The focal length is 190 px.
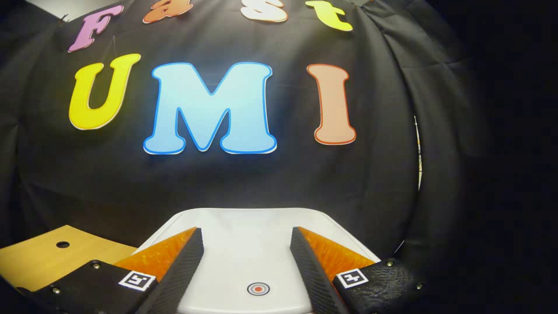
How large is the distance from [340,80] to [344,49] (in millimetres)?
181

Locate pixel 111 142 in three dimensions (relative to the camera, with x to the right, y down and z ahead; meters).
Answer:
(-0.467, -0.045, 0.364)

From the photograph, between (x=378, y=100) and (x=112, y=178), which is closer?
(x=112, y=178)

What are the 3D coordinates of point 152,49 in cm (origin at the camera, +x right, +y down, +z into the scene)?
(-38.5, -39.8, 39.4)

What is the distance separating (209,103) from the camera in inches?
17.01

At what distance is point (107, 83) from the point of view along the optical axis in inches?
13.62

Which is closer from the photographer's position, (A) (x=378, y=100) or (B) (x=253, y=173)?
(B) (x=253, y=173)

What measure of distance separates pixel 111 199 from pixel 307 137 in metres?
0.623

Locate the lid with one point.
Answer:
(246, 258)

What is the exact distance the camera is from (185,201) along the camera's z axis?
0.429 m

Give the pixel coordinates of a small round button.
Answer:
(257, 289)

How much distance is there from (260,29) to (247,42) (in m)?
0.095

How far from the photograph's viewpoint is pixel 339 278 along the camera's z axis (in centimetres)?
7.1

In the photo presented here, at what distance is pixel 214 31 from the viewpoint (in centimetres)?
45.3

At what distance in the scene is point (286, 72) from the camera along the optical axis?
0.507m

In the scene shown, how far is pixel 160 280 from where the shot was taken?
6.0 centimetres

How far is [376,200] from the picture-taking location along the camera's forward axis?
0.601 metres

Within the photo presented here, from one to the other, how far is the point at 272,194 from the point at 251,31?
0.594m
